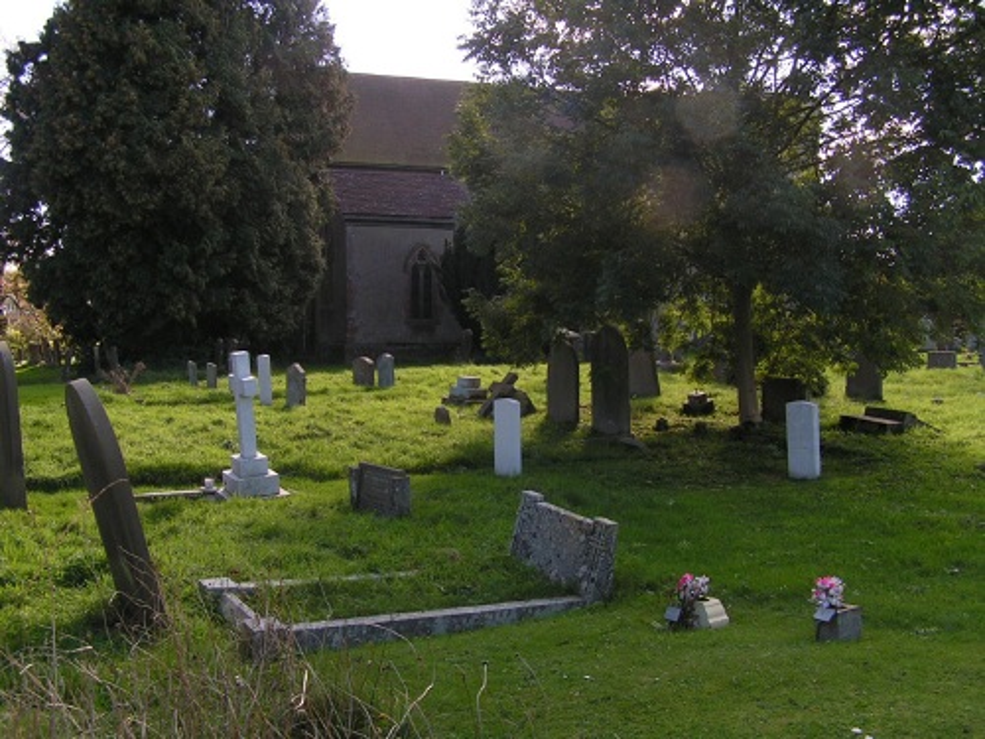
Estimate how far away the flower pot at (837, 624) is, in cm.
600.0
